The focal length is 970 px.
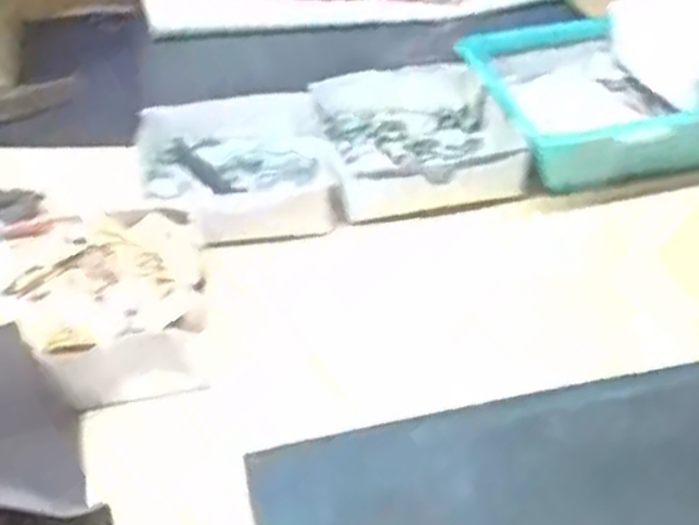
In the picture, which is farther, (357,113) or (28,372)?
(357,113)

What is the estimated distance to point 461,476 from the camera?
1.465 feet

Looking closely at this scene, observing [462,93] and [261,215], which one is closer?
[261,215]

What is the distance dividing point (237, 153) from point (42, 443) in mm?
313

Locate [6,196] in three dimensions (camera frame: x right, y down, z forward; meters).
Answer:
(-0.233, -0.045, 0.666)

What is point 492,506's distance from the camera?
43.3cm

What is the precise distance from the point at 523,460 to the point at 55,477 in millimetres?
222

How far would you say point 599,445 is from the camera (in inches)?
17.90

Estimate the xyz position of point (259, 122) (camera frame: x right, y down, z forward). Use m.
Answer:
(-0.068, -0.105, 0.727)

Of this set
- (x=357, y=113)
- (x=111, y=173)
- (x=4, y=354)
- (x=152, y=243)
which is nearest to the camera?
(x=4, y=354)

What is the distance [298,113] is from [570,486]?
382 millimetres

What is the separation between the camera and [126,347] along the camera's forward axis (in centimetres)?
52.2

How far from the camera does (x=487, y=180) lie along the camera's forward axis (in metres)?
0.661

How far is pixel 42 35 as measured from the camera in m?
0.871

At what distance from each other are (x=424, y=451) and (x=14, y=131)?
50.1cm

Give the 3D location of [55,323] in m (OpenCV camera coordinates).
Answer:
(-0.156, 0.032, 0.520)

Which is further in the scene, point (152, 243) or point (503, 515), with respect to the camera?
point (152, 243)

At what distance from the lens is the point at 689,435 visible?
1.510 feet

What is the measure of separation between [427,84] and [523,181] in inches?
5.33

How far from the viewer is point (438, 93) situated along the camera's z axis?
2.470ft

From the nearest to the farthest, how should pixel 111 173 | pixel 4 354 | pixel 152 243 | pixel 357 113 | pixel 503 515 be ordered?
1. pixel 503 515
2. pixel 4 354
3. pixel 152 243
4. pixel 111 173
5. pixel 357 113

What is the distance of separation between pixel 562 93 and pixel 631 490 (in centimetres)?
38.4

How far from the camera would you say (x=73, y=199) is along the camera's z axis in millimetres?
691
